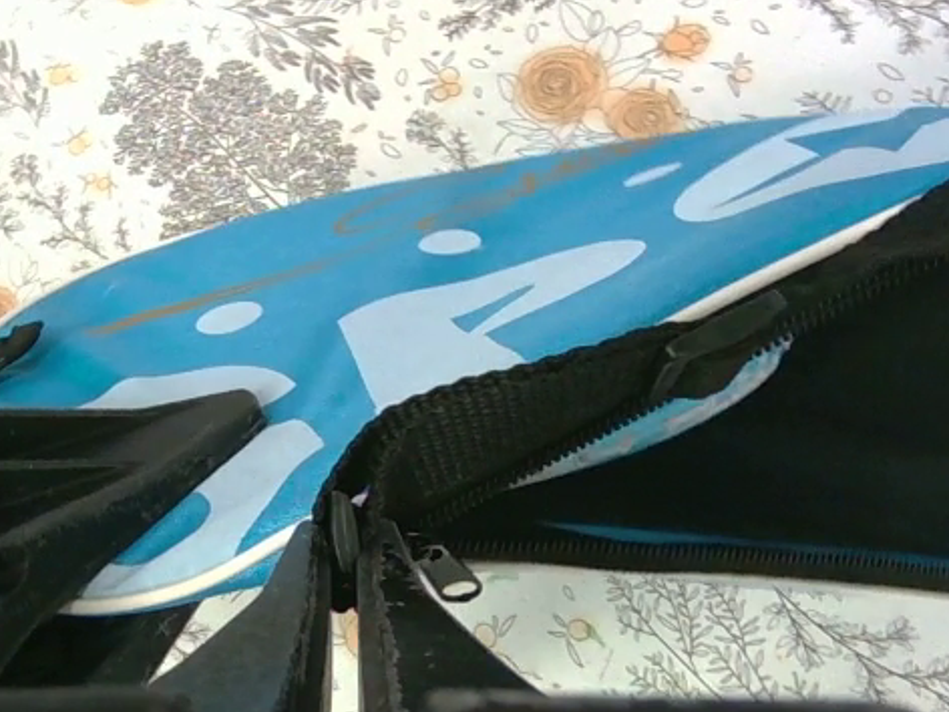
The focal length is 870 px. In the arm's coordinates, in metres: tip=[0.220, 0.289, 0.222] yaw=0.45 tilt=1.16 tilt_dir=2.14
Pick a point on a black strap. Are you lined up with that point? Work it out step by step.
Black strap: at (463, 433)
Spot straight below the gripper: (496, 611)
Offset right in the image ≈ 0.021 m (measured parallel to the ground, though from here the point appears left of the landing spot)
Offset up in the image ≈ 0.016 m
Image right, in the arm's axes = (cos(yaw), sin(yaw)) = (cos(0.45), sin(0.45)) = (0.900, 0.435)
Image up, in the arm's axes = (-sin(yaw), cos(yaw)) = (-0.435, 0.900)
Move = offset right × image right + offset up × image up = 0.021 × (0.900, 0.435) + 0.016 × (-0.435, 0.900) = (0.012, 0.024) m
Target = tip + move = (0.220, 0.289) + (0.012, 0.024) = (0.232, 0.313) m
Length of the move = √(0.012² + 0.024²) = 0.027 m
Lined up (within 0.02 m)? 0.027 ≥ 0.02, so no
